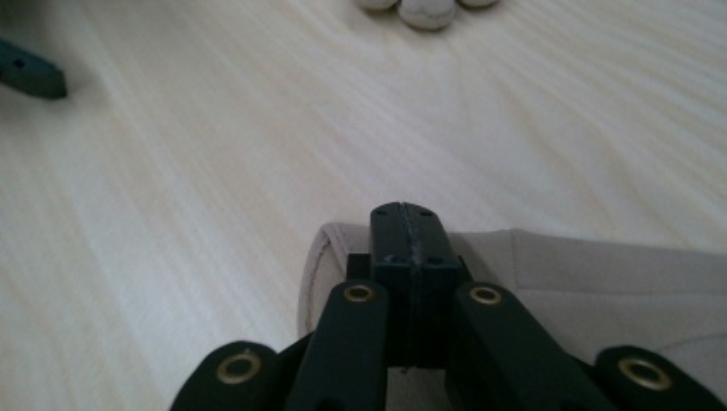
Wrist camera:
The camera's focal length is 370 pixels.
Which is the closer of the two, the beige fabric near (600, 274) or the spot at pixel (223, 107)?
beige fabric near (600, 274)

distance from camera to the spot at pixel (338, 192) in cm? Number only.
13.0

Guess how far the spot at pixel (86, 281) is from the lens. In cm, please. Number only.
12.8

How far away does the spot at pixel (196, 286) sit from the point where this was shot in cm? Number only.
12.2

How far does the spot at pixel (218, 245) lie from the point of view of this shot in cm? Number only.
12.7

